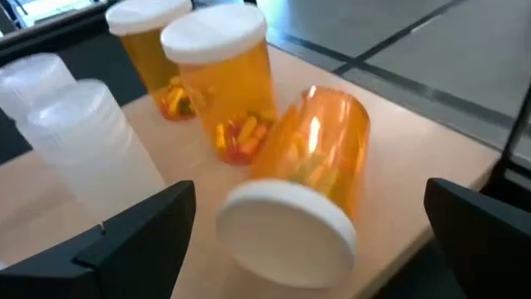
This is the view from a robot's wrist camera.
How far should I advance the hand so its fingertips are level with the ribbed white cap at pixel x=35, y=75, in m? Counting only the direction the gripper points, the ribbed white cap at pixel x=35, y=75 is ahead of the jaw tips by 0.053 m.
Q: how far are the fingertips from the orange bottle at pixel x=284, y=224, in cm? From the end effector fingertips to the orange bottle at pixel x=284, y=224 it is 1.6 cm.
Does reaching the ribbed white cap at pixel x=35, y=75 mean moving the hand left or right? Relative to my fingers, the ribbed white cap at pixel x=35, y=75 is on my left.
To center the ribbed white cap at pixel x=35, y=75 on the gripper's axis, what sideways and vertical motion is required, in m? The sideways and vertical offset from the gripper's axis to the ribbed white cap at pixel x=35, y=75 is 0.121 m to the left and 0.031 m up.
